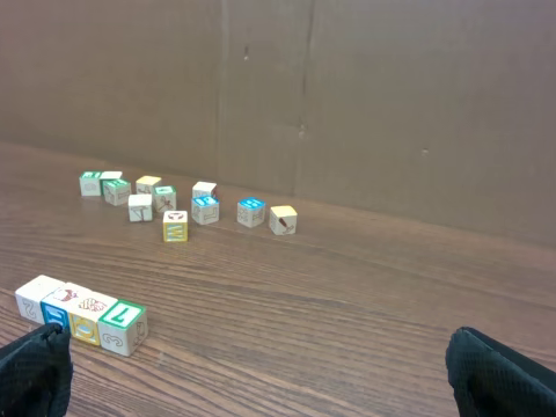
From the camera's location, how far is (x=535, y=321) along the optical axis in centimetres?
40.4

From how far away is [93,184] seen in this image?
58.7 cm

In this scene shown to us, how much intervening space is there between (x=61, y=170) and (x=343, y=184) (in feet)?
1.681

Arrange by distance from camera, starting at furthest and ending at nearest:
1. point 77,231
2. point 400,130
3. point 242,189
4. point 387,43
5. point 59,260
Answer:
point 242,189
point 400,130
point 387,43
point 77,231
point 59,260

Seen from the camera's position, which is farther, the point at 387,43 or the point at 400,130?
the point at 400,130

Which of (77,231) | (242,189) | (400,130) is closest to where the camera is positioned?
(77,231)

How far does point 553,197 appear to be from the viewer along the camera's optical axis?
539 mm

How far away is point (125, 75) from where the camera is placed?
68.3 centimetres

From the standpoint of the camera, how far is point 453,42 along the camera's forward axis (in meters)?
0.502

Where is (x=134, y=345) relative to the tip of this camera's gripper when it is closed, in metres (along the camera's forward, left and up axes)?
(0.228, 0.122, -0.085)

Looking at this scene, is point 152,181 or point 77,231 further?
point 152,181

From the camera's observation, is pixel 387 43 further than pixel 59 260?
Yes

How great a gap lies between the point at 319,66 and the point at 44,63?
0.575 m

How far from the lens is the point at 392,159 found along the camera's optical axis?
588 mm

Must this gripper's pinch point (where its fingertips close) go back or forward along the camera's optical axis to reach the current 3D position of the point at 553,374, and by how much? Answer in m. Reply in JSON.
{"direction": "back", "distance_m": 0.025}

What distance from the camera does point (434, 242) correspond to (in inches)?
21.61

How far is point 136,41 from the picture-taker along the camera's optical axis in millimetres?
648

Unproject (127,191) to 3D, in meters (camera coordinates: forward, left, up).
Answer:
(0.577, 0.233, 0.026)

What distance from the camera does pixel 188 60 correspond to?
629mm

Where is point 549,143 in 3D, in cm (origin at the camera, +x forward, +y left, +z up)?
(51.4, -36.8, 8.9)

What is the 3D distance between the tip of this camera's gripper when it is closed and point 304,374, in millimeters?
247

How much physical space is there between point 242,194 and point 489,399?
58.6cm

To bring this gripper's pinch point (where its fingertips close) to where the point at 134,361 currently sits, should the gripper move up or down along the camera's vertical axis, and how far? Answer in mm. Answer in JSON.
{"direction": "down", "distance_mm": 95}

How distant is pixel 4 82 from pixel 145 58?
0.406 meters

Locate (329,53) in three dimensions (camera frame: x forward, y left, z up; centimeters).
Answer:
(55.5, -7.6, 22.9)

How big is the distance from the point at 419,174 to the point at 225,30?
14.90 inches

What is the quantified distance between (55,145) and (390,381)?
825 mm
